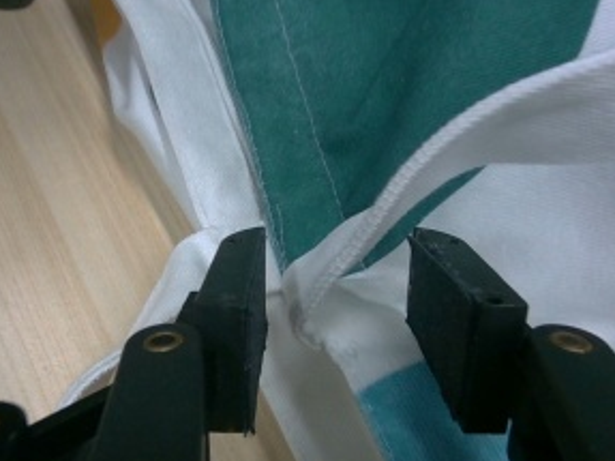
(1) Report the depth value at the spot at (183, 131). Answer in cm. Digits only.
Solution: 14.2
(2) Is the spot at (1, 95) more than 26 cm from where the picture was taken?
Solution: No.
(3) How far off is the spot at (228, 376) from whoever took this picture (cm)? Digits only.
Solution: 7.4
